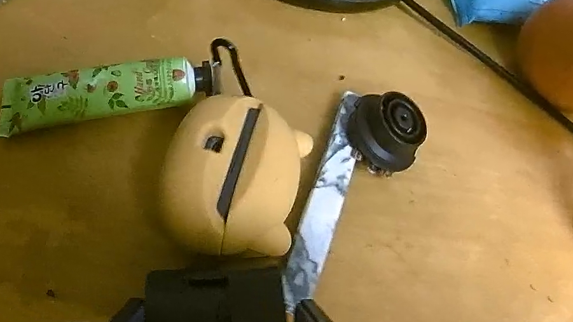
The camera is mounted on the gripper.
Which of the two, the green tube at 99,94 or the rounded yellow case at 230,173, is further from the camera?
green tube
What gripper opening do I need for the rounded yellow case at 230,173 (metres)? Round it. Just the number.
0.05
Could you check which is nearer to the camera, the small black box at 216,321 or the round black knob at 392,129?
small black box
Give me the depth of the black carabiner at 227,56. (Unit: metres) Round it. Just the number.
0.25
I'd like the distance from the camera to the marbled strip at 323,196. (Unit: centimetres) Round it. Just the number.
21
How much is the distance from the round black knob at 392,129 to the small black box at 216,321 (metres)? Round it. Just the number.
0.13
